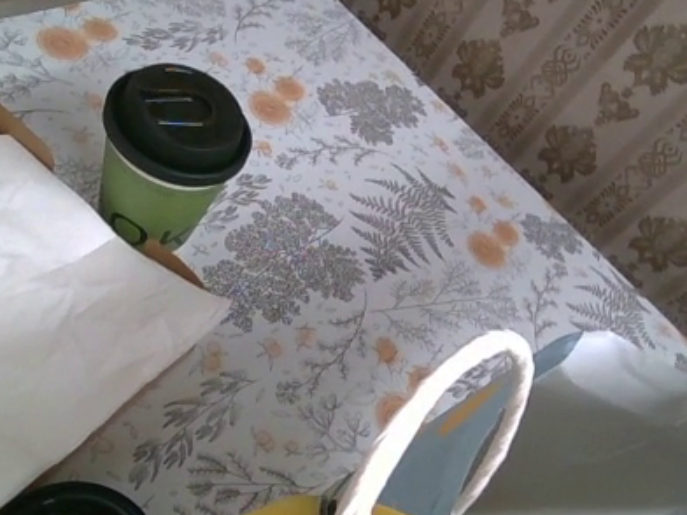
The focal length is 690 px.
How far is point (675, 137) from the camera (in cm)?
68.0
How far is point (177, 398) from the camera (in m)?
0.43
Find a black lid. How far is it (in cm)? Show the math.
Position in the image: (174, 119)
Opposite edges: (105, 100), (250, 148)
Size in the image = sqrt((250 - 105)^2 + (148 - 100)^2) = 153 px
Physical size ≈ 8.8 cm
Depth = focal length * physical size / size in the image = 690 * 8.8 / 153 = 39.7 cm
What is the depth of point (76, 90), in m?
0.54
